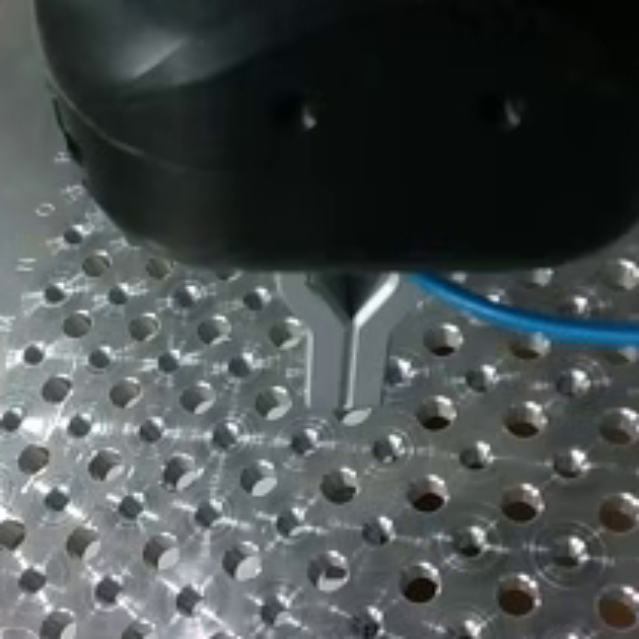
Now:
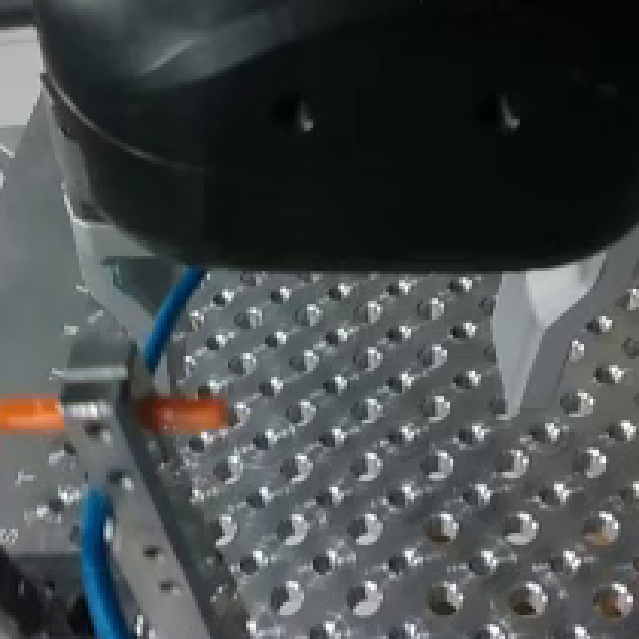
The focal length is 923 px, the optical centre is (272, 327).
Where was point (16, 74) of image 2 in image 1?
out of view
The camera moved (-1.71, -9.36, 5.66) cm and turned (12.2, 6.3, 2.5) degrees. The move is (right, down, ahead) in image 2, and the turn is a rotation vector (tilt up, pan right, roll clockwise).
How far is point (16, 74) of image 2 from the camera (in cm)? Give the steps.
Match in image 1: out of view, so can't triangulate
Depth by eye ≈ 179.1 cm
